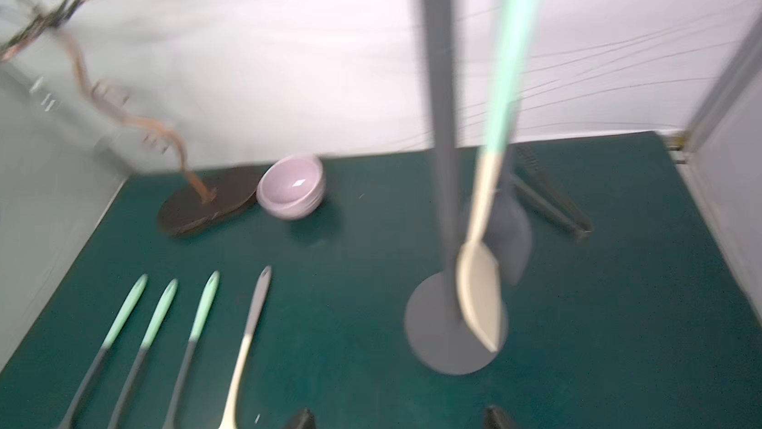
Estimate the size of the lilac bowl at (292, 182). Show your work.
Physical span ≈ 11.9 cm
Edges: (257, 187), (324, 188)
Span in the image = sqrt((324 - 257)^2 + (188 - 187)^2) = 67 px
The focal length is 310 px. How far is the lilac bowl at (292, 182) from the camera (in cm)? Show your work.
Depth = focal length * physical span / span in the image = 310 * 11.9 / 67 = 55.1 cm
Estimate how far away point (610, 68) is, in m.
0.47
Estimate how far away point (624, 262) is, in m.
0.43
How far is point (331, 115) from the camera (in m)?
0.59
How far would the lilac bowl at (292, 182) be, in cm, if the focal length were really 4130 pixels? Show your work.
Depth = focal length * physical span / span in the image = 4130 * 11.9 / 67 = 733.5 cm
